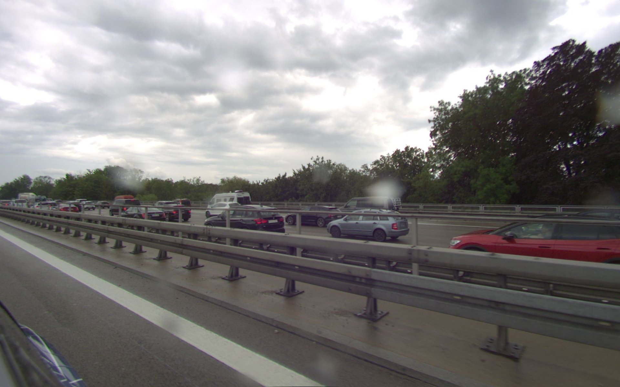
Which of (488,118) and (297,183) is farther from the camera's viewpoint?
(297,183)

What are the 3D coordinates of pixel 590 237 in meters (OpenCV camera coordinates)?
(6.01, 0.92, 6.79)

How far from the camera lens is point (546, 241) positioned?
721cm

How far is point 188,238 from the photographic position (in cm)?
1243

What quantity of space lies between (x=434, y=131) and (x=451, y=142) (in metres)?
2.36

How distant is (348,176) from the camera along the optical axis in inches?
1972

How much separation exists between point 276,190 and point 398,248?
46.8m

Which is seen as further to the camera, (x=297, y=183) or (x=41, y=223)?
(x=297, y=183)

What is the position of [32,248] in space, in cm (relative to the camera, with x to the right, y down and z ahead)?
(-772, 155, 912)

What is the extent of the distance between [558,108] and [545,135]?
3281mm

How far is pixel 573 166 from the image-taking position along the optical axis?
98.6 feet

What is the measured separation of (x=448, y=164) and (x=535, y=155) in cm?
858

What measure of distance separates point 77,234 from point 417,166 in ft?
243

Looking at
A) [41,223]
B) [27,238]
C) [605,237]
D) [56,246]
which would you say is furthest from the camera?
[41,223]

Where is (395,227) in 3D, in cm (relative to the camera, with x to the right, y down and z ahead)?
(394, 148, 1407)

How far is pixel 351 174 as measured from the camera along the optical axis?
5775 cm

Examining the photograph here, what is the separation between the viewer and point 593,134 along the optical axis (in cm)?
3123

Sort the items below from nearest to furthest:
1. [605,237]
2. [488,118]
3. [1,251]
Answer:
[605,237] < [1,251] < [488,118]

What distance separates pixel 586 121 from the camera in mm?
29423

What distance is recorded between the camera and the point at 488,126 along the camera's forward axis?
131ft

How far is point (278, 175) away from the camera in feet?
196

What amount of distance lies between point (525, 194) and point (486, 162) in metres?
6.24

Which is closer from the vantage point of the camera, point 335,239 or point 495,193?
point 335,239
